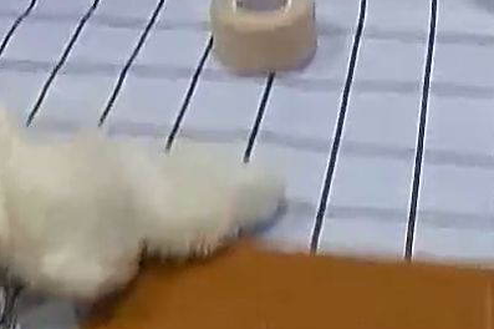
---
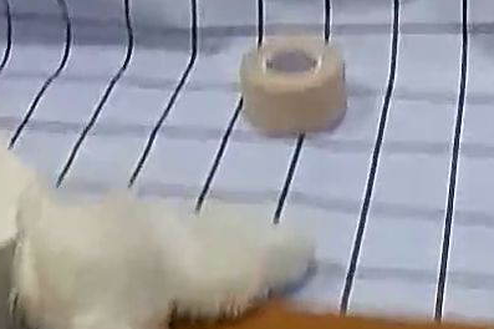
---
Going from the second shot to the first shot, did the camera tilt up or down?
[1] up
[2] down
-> 2
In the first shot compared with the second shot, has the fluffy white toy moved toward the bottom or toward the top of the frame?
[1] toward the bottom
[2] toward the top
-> 2
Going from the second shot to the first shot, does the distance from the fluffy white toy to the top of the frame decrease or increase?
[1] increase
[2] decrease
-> 2
